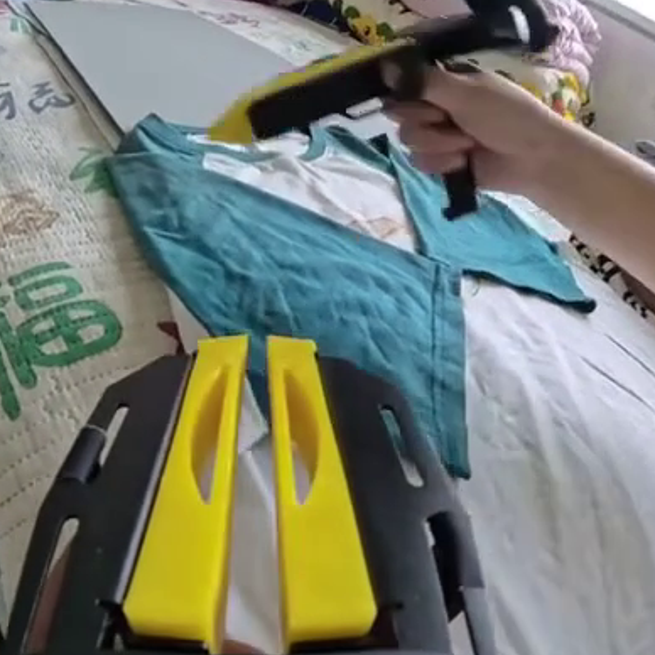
Guess how far the surface at (573, 331) is from the lens. Give it in m. Round it. Number only.
0.42
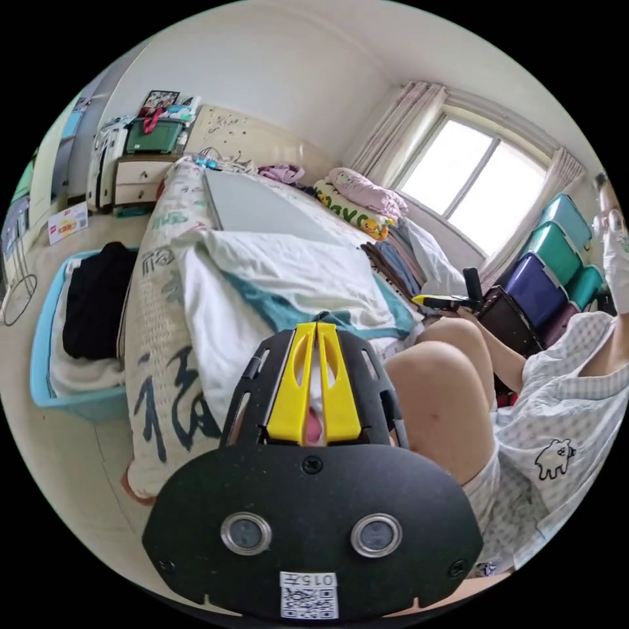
Guess how far the surface at (184, 396) is from the lens. Give it in m. Round it. Number only.
0.14
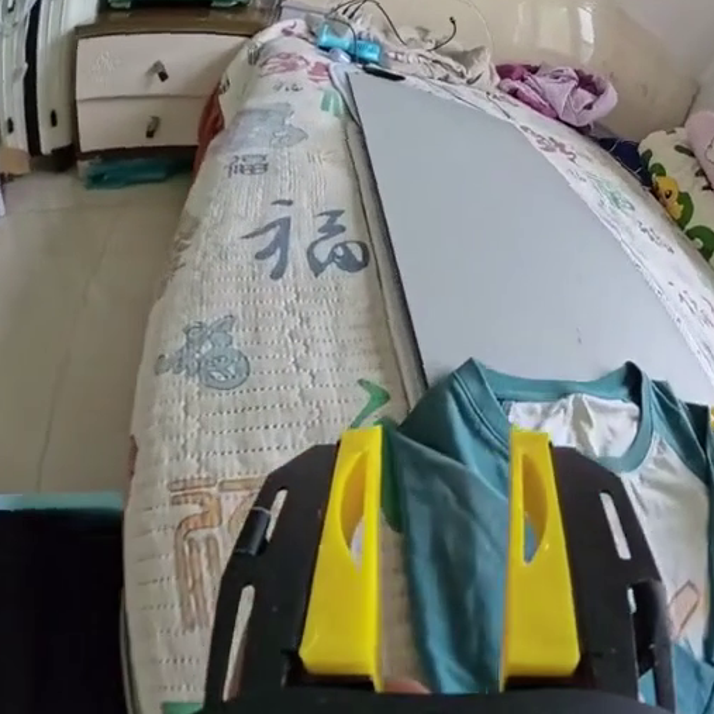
Guess how far the surface at (590, 561) is from the lens. Give it in m. Round it. Number only.
0.06
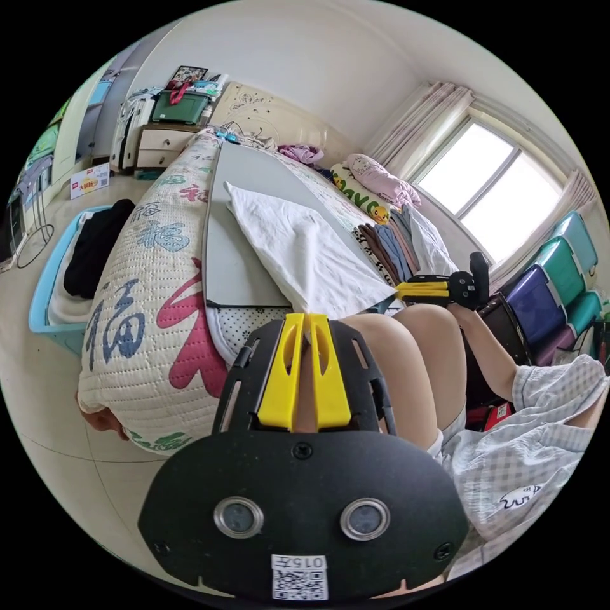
Guess how far the surface at (224, 204) is from the lens. Give it in m. Round it. Number only.
0.34
